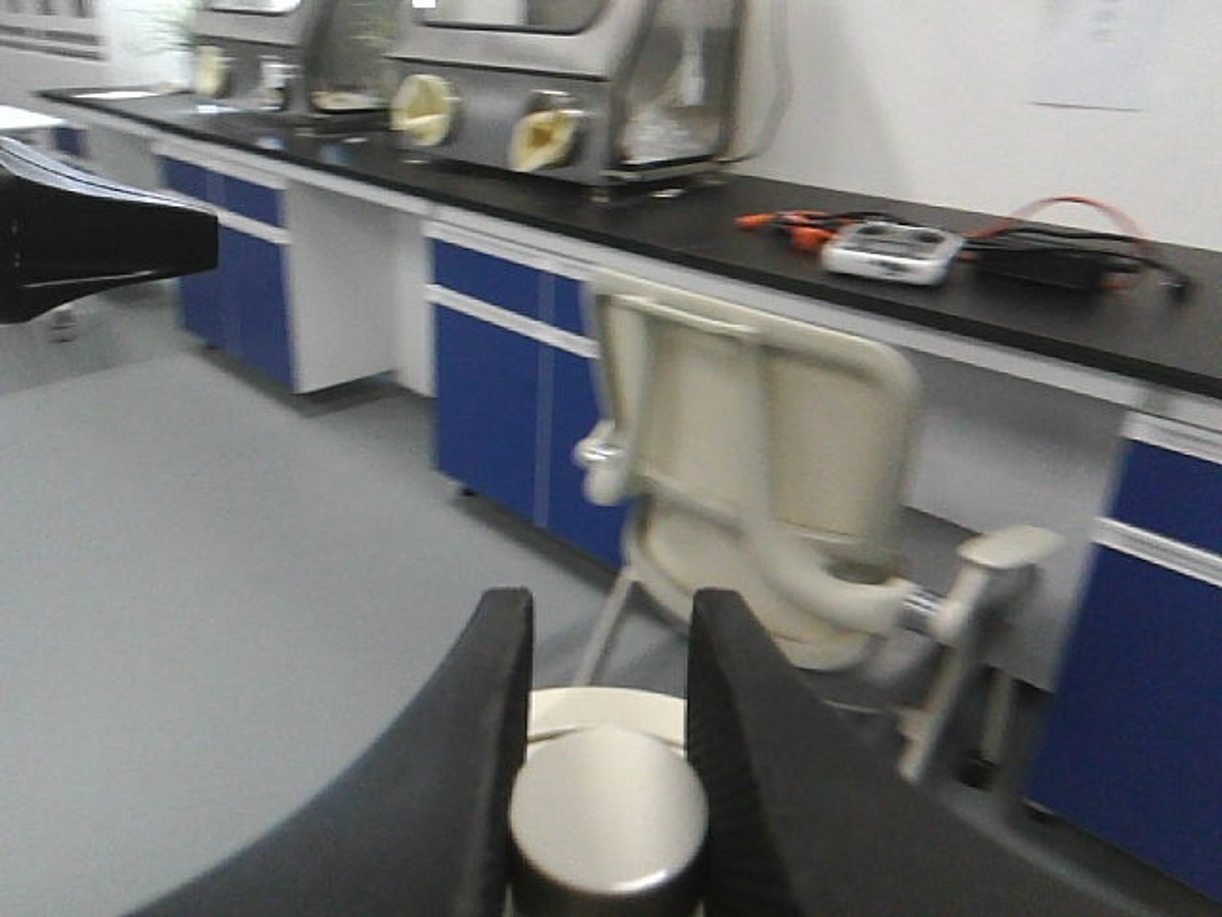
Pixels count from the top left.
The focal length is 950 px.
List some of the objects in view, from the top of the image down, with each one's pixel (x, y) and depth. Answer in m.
1. silver metal machine: [589, 92], 1.811 m
2. white electronic device: [909, 255], 1.347 m
3. black cable bundle: [1074, 260], 1.344 m
4. blue cabinet: [241, 308], 2.775 m
5. blue cabinet: [514, 360], 1.923 m
6. beige plastic chair: [760, 455], 0.960 m

